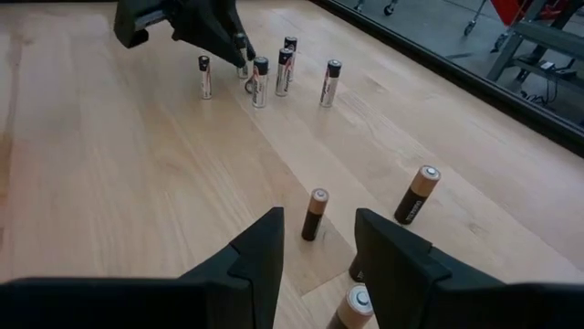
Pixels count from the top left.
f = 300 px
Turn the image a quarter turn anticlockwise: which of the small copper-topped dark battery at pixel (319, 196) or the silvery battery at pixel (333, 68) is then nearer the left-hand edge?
the silvery battery

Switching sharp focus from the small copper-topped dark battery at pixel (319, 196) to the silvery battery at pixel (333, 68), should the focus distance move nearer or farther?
farther

